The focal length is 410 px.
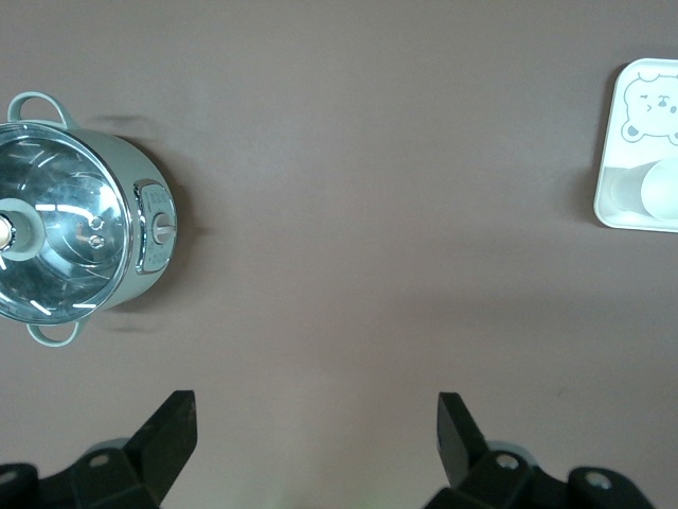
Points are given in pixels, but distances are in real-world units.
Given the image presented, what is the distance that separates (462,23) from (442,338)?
44.0 centimetres

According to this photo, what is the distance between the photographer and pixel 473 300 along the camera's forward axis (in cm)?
60.5

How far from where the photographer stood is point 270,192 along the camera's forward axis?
59.6 cm

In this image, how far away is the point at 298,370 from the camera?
2.095 ft

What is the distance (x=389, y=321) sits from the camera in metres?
0.617

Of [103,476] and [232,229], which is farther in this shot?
[232,229]

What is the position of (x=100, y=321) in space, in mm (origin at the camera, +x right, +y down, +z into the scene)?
(-383, 99, 644)

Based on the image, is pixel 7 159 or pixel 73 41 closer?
pixel 7 159

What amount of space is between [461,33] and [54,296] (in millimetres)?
628

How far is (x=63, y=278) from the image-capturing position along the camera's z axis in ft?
1.698

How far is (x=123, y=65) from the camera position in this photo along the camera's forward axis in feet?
1.894

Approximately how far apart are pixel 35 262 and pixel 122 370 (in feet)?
0.763

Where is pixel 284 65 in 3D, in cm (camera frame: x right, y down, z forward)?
(-8.0, -26.8, 56.5)

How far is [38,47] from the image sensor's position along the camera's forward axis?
579 mm

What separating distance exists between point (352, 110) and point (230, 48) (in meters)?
0.190

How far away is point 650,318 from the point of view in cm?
59.4

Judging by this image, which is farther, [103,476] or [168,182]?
[168,182]

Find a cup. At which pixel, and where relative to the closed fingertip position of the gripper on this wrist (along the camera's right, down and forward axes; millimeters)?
(661, 191), offset (389, -143, 319)
